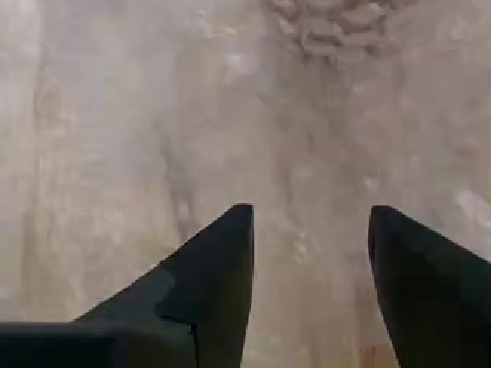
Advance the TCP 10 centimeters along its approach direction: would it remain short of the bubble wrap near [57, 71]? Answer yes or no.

yes

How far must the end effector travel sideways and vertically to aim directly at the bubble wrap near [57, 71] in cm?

left by 11.1 centimeters / up by 1.2 centimeters

